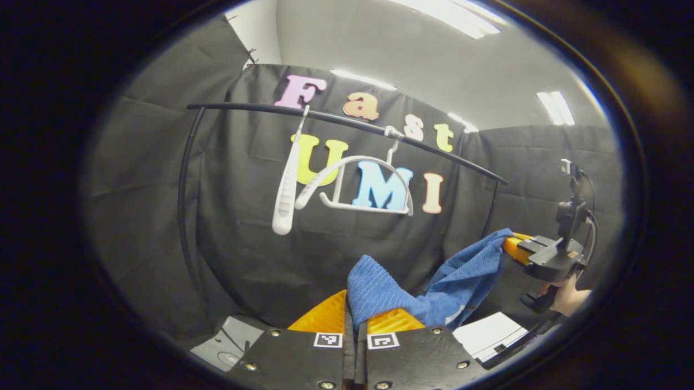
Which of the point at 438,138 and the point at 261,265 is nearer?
the point at 261,265

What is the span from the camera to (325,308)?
94 mm

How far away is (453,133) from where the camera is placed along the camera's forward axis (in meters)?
1.053

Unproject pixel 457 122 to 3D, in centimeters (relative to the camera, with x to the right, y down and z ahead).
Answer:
(82.6, -62.6, 105.6)

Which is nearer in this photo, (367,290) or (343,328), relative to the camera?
(343,328)

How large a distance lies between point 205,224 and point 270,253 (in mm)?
436

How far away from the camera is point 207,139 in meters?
0.756

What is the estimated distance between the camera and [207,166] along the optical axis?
30.34 inches

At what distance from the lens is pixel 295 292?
35.54 inches

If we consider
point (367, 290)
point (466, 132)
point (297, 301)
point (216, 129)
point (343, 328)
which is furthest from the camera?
point (466, 132)

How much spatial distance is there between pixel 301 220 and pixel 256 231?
0.260 m

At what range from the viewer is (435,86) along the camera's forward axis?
5.587ft

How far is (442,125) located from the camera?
105.0cm

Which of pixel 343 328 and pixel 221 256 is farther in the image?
pixel 221 256

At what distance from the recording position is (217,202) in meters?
0.796

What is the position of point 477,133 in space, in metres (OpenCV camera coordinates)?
(1.021, -0.557, 1.043)

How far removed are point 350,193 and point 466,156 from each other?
88.2 cm

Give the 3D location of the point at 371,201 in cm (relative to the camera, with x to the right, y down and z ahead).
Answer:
(14.1, 4.6, 101.8)

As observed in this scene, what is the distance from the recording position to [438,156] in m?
1.021

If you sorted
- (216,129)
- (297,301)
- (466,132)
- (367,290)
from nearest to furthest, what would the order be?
(367,290), (216,129), (297,301), (466,132)

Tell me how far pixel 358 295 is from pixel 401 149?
1.042 m

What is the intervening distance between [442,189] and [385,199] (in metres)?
0.419

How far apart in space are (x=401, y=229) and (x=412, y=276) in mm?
457
